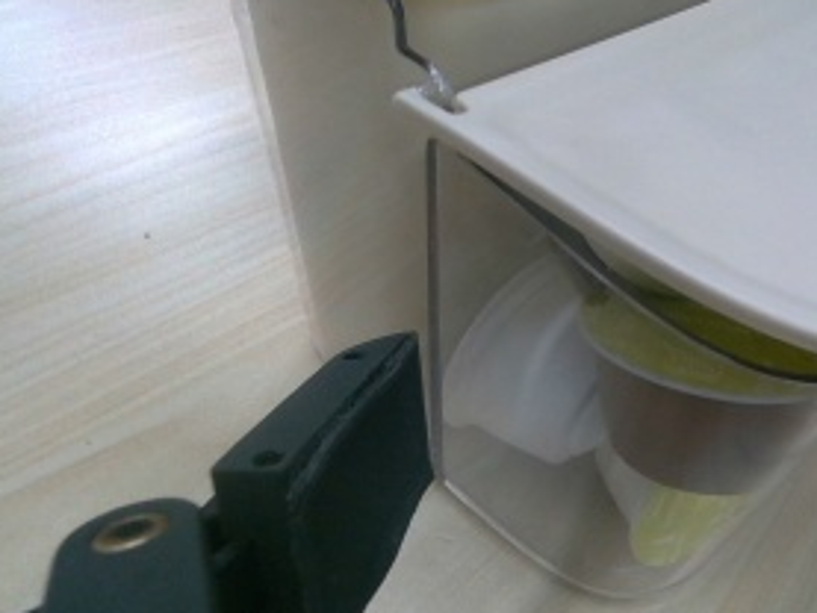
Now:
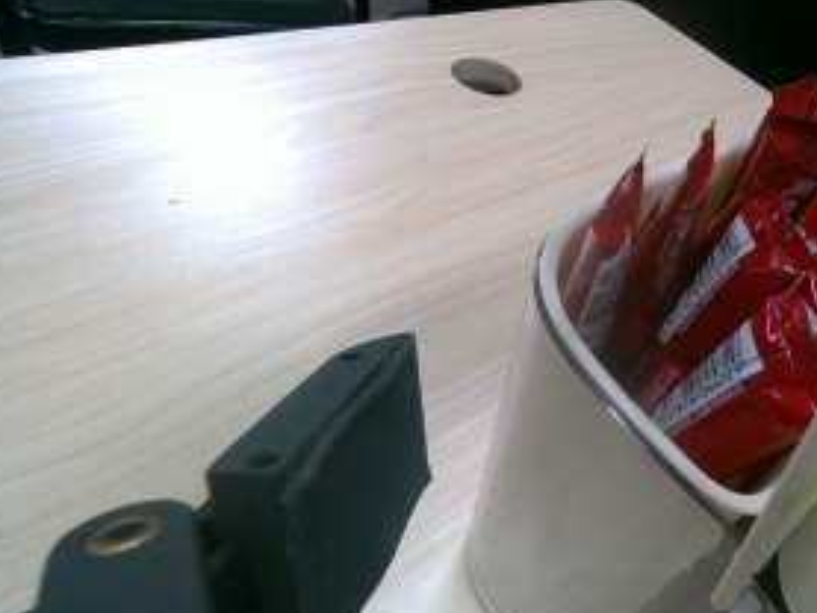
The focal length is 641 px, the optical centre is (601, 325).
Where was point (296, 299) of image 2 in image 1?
[123, 129]
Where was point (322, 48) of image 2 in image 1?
out of view
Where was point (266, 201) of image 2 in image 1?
[89, 46]
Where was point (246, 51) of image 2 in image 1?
out of view
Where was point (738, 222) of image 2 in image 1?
out of view
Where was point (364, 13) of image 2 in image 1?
out of view
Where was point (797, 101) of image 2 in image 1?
out of view
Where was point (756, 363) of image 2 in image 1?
out of view
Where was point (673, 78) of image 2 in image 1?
out of view
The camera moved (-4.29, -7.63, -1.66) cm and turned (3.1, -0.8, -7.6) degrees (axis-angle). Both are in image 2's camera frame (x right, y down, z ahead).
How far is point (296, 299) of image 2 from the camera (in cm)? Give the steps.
Match in image 1: (123, 129)
Lens distortion: small
Corrected for the turn = (123, 129) rotated by (-3.1, 0.8, 7.6) degrees = (172, 109)
Parallax in y = 109 - 299 = -190 px
Pixels from centre = 109 - 325 = -216 px
Depth = (focal length * move down - pixels from centre * move ahead) / parallax = (641 * (-7.63) - (-216) * (-1.66)) / (-190) = (-4890.83 - 358.56) / (-190) = -5249.39 / (-190) = 27.6 cm
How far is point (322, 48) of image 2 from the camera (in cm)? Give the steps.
Match in image 1: out of view, so can't triangulate
Depth ~ 40.8 cm
